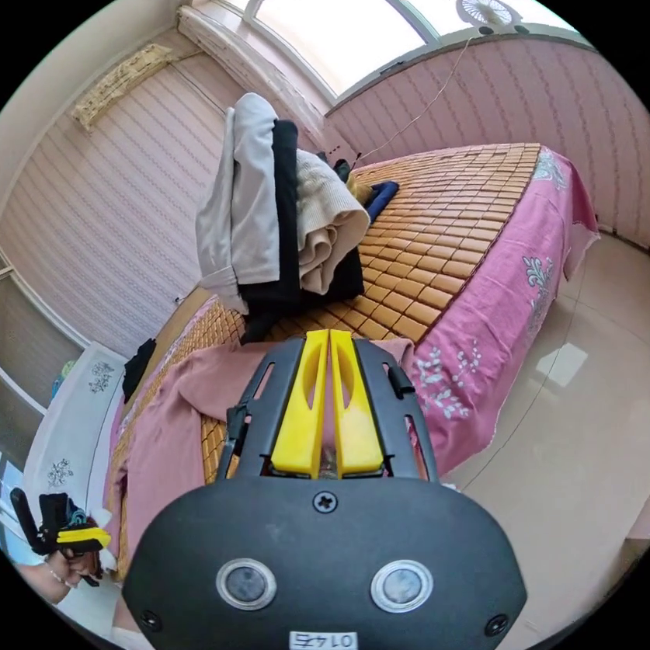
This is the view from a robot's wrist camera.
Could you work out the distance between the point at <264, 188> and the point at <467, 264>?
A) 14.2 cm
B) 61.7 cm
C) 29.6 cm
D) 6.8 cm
C) 29.6 cm
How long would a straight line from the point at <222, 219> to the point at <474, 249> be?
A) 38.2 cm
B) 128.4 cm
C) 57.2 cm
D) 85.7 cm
A) 38.2 cm
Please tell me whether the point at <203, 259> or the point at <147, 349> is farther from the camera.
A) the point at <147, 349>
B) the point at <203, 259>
A) the point at <147, 349>
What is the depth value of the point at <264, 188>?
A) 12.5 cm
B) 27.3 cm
B) 27.3 cm
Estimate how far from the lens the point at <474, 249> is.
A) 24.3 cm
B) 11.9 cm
A) 24.3 cm
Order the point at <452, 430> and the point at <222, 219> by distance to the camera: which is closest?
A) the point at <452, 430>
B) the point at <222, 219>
A) the point at <452, 430>
